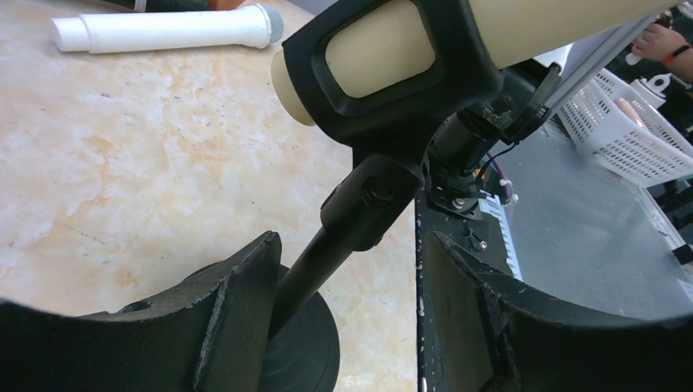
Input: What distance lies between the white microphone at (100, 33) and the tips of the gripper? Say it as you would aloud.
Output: Thirty-one centimetres.
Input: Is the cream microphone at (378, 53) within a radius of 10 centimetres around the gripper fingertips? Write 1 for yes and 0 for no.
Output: 1
